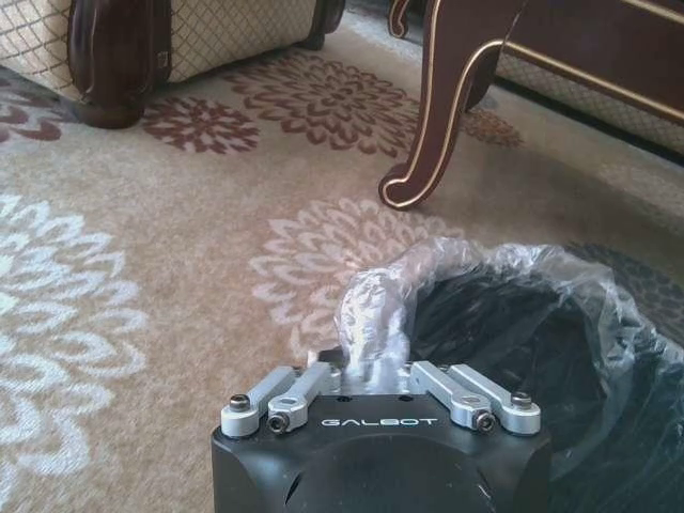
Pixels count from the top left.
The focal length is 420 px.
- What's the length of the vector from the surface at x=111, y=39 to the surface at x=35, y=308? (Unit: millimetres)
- 398 millimetres
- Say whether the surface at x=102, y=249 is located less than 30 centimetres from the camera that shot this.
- no
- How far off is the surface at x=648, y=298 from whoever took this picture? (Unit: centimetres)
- 79.1 centimetres
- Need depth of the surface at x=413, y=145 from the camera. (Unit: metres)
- 0.703 metres
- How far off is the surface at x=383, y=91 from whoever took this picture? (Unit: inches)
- 47.1 inches
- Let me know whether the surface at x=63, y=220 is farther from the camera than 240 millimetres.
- yes
